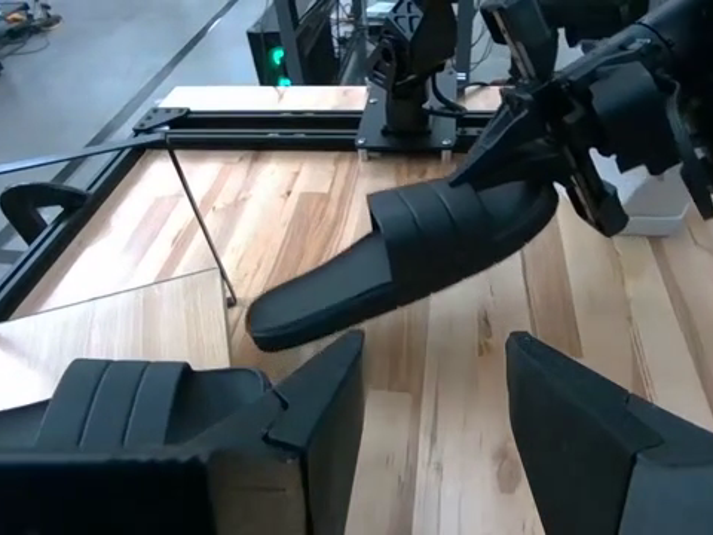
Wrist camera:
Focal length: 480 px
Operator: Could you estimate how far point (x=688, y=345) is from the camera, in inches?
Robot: About 15.2 in
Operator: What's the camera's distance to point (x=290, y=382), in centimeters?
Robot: About 7.9 cm
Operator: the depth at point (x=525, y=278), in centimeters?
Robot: About 46.0 cm
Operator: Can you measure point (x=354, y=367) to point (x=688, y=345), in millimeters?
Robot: About 416 mm
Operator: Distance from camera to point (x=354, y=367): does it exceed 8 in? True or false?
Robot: False
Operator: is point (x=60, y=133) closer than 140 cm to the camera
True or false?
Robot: False
